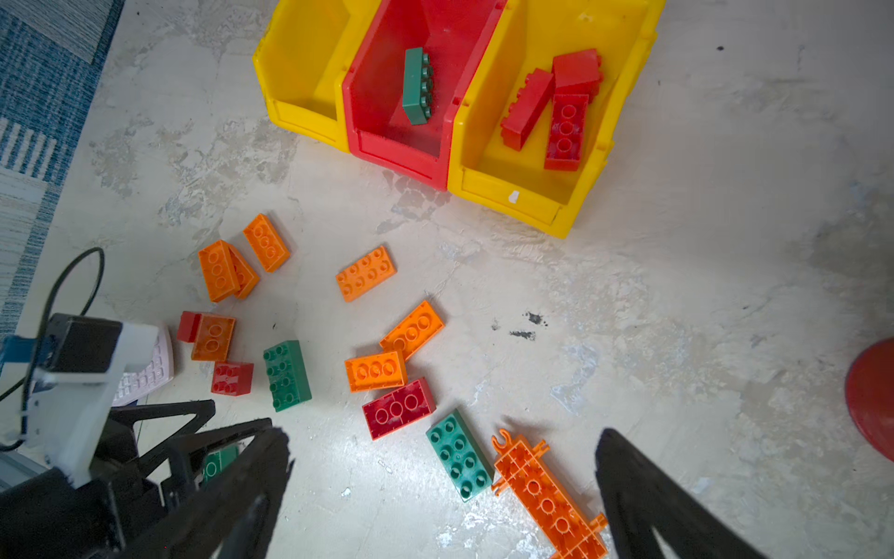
vertical error from the tool axis to the green brick at (470, 470), wrist view: down: 181 mm
vertical error from the tool axis to the yellow bin at (482, 177), wrist view: up: 33 mm
remaining end effector advance to the yellow bin at (482, 177): 231 mm
the green brick at (470, 470) sideways distance from gripper: right: 27 mm
the orange brick at (374, 371) left-right offset from the gripper axis: left: 66 mm
